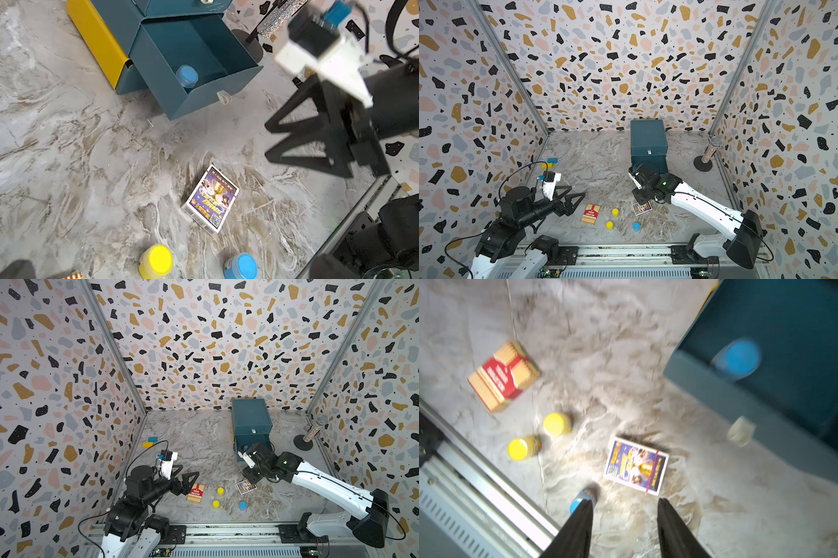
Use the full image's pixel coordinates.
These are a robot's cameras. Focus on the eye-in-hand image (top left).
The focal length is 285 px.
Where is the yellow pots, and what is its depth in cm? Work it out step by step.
Pixel: (156, 263)
Endpoints: (140, 275), (170, 250)
Span in pixels = sqrt((170 - 140)**2 + (275 - 250)**2) = 39 px
Actual span ~ 4.4 cm
Distance = focal length * actual span / span in pixels = 285 * 4.4 / 39 = 32.2 cm
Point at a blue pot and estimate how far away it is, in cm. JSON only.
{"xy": [240, 268], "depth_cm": 37.1}
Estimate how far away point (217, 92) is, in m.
0.43
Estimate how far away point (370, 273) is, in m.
0.47
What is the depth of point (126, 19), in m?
0.40
